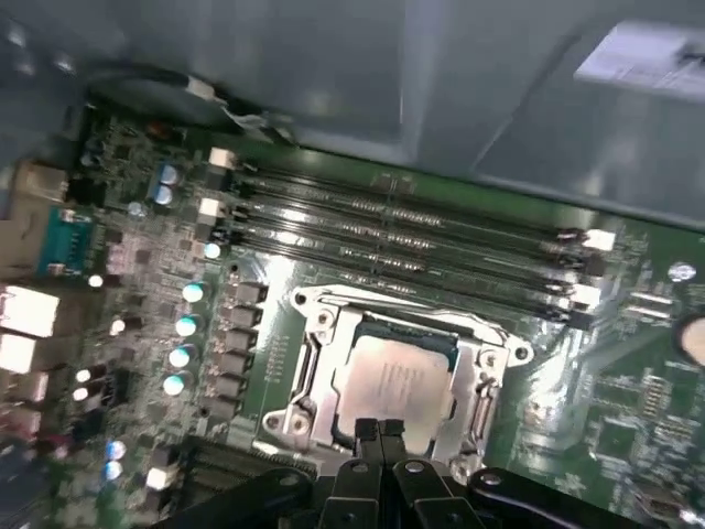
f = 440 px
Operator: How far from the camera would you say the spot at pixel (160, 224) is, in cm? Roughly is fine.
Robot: 19
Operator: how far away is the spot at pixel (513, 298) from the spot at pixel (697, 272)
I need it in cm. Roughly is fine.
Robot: 7
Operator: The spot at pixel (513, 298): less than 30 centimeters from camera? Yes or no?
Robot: yes
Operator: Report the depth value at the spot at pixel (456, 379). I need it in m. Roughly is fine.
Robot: 0.17
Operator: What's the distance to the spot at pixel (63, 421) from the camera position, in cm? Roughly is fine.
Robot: 20
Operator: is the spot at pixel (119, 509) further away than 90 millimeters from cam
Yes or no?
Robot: yes
